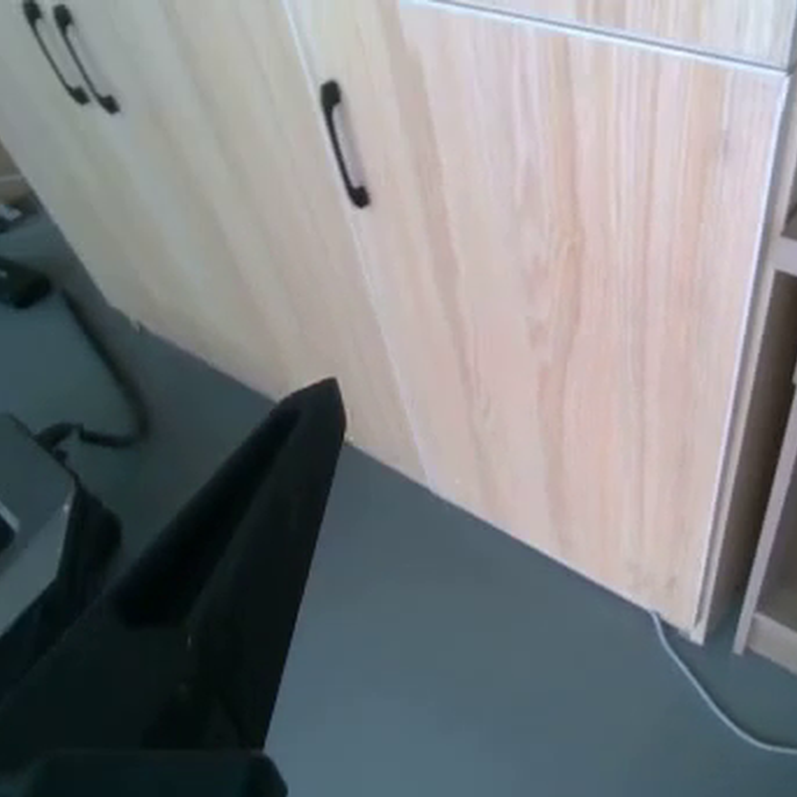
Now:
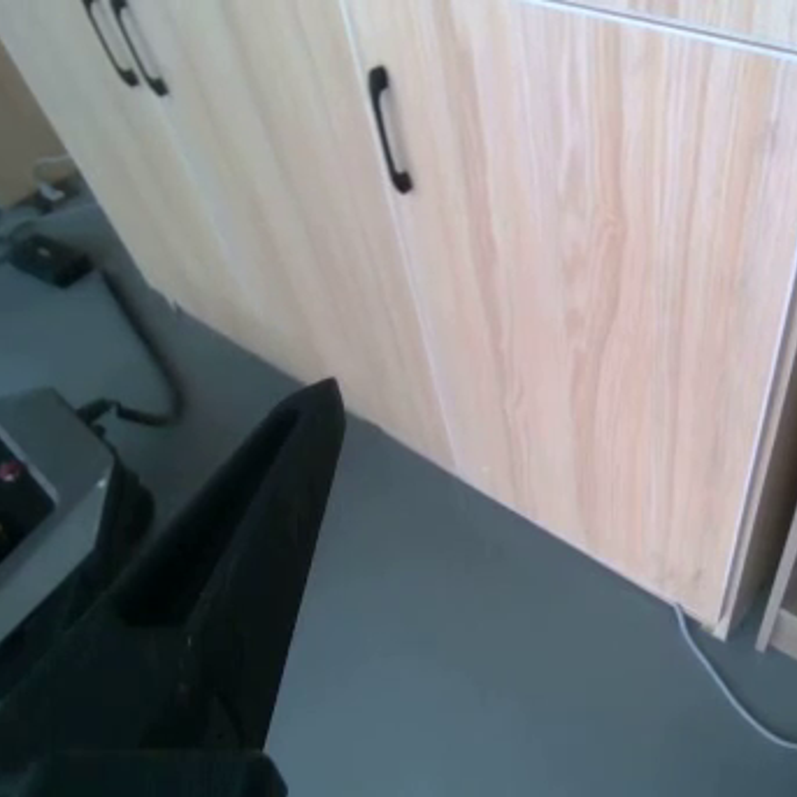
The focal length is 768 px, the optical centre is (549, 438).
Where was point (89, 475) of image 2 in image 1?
[51, 501]
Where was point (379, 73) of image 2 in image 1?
[331, 88]
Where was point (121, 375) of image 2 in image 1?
[83, 397]
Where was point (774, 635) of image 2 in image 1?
[751, 638]
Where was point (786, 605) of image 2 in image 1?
[761, 608]
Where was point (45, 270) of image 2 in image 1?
[2, 291]
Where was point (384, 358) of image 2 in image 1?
[350, 374]
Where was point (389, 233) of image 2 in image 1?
[349, 248]
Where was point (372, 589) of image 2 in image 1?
[346, 606]
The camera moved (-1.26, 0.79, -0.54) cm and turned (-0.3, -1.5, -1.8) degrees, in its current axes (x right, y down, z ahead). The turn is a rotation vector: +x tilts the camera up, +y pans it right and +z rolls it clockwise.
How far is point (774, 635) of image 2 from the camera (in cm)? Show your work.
Match in image 1: (751, 638)
Lens distortion: small
With the camera's turn undone = (751, 638) rotated by (0.3, 1.5, 1.8) degrees = (766, 642)
Disparity in x = 766 − 774 = -8 px, too small to triangulate
Estimated depth ≈ 100.8 cm
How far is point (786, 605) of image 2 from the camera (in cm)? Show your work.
Match in image 1: (761, 608)
Lens distortion: small
With the camera's turn undone = (761, 608) rotated by (0.3, 1.5, 1.8) degrees = (777, 612)
Disparity in x = 777 − 786 = -9 px, too small to triangulate
Estimated depth ≈ 95.1 cm
